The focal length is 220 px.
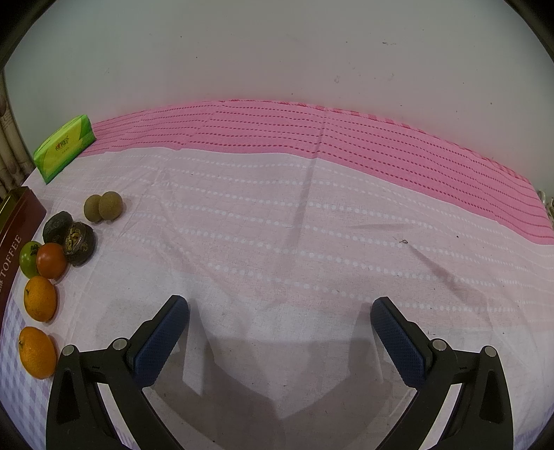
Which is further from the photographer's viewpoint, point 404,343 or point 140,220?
point 140,220

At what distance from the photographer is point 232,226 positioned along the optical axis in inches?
5.69

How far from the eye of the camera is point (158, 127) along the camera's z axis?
26.4 centimetres

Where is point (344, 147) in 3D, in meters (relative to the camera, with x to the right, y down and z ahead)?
(0.070, -0.082, 0.208)

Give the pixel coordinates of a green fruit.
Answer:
[29,257]

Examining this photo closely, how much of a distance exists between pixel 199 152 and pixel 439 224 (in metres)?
0.238

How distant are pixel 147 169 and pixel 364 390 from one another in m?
0.258

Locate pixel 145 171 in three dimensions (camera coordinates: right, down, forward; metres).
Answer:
(-0.139, -0.058, 0.193)

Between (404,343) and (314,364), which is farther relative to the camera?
(314,364)

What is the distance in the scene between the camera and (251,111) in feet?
0.875

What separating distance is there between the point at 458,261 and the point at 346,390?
12.3 cm

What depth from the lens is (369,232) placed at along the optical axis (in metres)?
0.138

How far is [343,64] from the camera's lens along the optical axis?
0.226 m

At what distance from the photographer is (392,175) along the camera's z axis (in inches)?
7.21

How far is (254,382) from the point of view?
3.28 inches

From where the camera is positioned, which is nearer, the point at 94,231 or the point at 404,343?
the point at 404,343

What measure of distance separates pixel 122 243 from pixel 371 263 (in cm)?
17.9

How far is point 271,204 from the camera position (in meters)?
0.157
